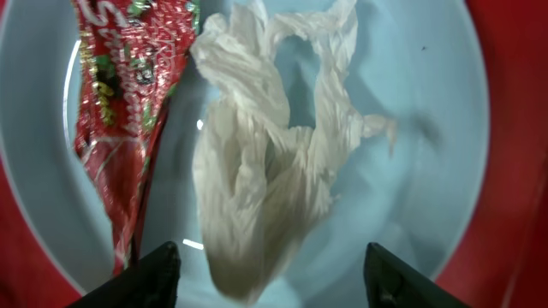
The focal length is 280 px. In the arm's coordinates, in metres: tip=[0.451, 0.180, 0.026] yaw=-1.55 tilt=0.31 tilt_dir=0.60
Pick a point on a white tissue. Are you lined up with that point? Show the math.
White tissue: at (267, 165)
Going straight down, the gripper lands at: (275, 243)
Offset right in the image ≈ -0.003 m
Offset up in the image ≈ 0.028 m
Image right, in the arm's axes = (cos(yaw), sin(yaw)) = (cos(-1.55), sin(-1.55)) = (0.021, -1.000)
Image up, in the arm's axes = (-sin(yaw), cos(yaw)) = (1.000, 0.021)
Move = offset right * image right + offset up * image up = -0.003 * (0.021, -1.000) + 0.028 * (1.000, 0.021) = (0.028, 0.004) m
Goal = tip + move = (0.451, 0.180) + (0.028, 0.004) = (0.479, 0.184) m
Length of the move = sqrt(0.028^2 + 0.004^2) = 0.028 m
Lined up (within 0.02 m)? 0.028 >= 0.02, so no
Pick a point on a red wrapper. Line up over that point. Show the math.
Red wrapper: at (138, 32)
Going straight down, the gripper lands at: (275, 243)
Offset right in the image ≈ -0.056 m
Offset up in the image ≈ 0.078 m
Image right, in the arm's axes = (cos(yaw), sin(yaw)) = (cos(-1.55), sin(-1.55)) = (0.021, -1.000)
Image up, in the arm's axes = (-sin(yaw), cos(yaw)) = (1.000, 0.021)
Move = offset right * image right + offset up * image up = -0.056 * (0.021, -1.000) + 0.078 * (1.000, 0.021) = (0.077, 0.058) m
Goal = tip + move = (0.451, 0.180) + (0.077, 0.058) = (0.528, 0.238) m
Length of the move = sqrt(0.077^2 + 0.058^2) = 0.096 m
Already lined up (within 0.02 m)? 0.096 >= 0.02, so no
